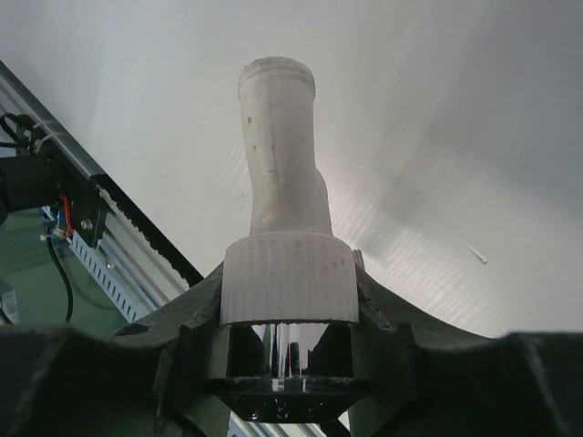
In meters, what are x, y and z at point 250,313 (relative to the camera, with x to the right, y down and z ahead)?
(-0.010, 0.023, 0.086)

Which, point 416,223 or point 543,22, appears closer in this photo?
point 543,22

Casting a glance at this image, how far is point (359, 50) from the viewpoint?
0.684 ft

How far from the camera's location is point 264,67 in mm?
91

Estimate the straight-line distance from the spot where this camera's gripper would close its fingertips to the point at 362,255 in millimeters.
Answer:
101

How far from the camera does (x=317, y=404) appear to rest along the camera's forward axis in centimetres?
7.8

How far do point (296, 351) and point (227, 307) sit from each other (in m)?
0.02

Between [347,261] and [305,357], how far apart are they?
2.7cm

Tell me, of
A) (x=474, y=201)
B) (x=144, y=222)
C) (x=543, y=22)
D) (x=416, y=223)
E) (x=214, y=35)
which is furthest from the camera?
(x=144, y=222)

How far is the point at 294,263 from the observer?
0.08 m

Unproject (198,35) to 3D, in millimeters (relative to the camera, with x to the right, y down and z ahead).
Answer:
(-75, -141, 273)

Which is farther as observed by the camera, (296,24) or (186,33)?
(186,33)

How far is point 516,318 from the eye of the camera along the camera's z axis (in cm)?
19.4

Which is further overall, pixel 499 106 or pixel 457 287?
pixel 457 287

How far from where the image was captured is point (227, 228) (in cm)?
30.4

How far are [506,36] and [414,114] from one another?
0.176 ft

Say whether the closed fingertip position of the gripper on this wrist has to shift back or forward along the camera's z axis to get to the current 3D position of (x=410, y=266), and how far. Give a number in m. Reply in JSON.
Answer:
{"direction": "forward", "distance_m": 0.072}

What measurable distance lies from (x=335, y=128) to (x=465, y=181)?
8.4 cm

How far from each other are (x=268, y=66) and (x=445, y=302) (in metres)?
0.18

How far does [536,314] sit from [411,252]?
0.07 metres

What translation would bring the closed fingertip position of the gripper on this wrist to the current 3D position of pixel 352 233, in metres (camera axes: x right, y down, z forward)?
(0.041, -0.007, 0.089)

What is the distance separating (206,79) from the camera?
279mm

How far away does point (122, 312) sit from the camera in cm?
43.6

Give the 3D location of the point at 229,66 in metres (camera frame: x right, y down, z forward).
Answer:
(-0.049, -0.113, 0.263)

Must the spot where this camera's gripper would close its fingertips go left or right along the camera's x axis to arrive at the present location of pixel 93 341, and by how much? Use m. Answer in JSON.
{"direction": "left", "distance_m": 0.017}

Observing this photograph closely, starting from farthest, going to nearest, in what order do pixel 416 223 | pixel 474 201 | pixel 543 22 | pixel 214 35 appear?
pixel 214 35 → pixel 416 223 → pixel 474 201 → pixel 543 22

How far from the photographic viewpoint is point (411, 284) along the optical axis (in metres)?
0.22
